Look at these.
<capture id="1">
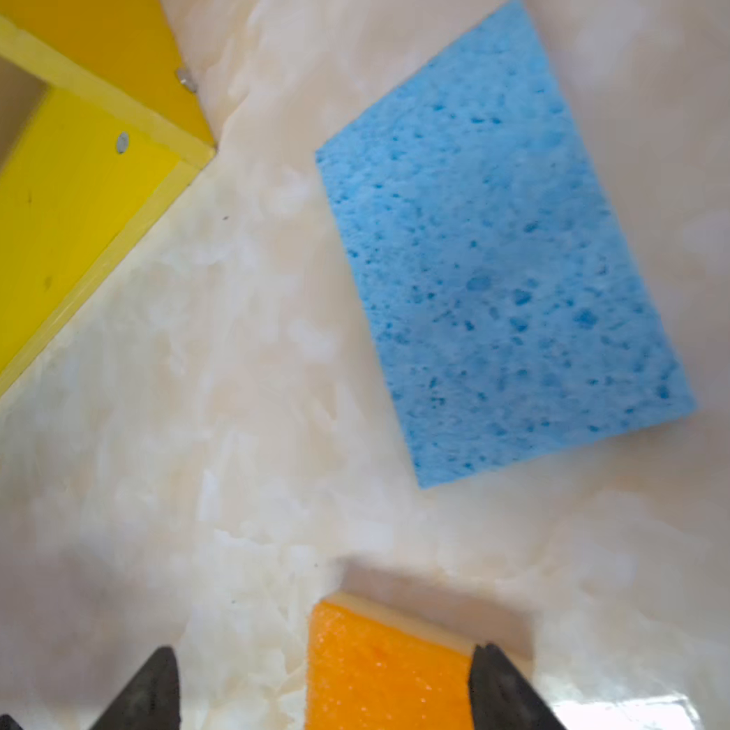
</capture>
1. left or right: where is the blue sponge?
right
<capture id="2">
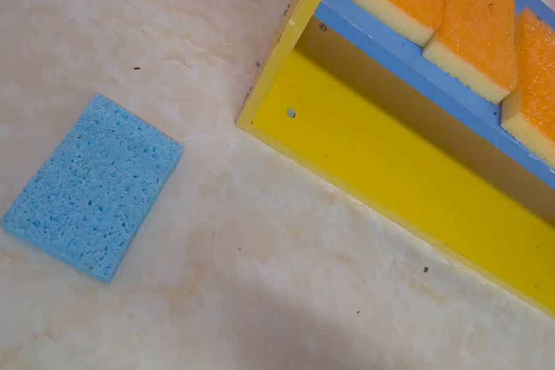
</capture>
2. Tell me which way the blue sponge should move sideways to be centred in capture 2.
right
